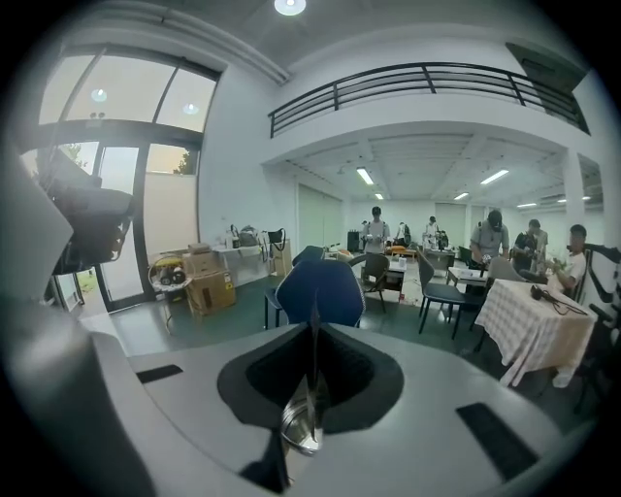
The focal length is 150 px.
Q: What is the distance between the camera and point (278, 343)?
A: 7.6cm.
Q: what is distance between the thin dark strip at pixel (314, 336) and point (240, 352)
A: 5.4cm.
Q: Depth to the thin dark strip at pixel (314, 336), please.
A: 9.8cm.
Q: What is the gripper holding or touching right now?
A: Nothing that can be clearly seen.
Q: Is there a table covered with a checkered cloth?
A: Yes, on the right.
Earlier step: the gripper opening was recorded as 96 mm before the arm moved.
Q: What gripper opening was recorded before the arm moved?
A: 96 mm
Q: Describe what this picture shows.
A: A wide fisheye view from a gripper shows a large white room with a balcony, glass doors on the left, chairs, cluttered tables and several people in the background.
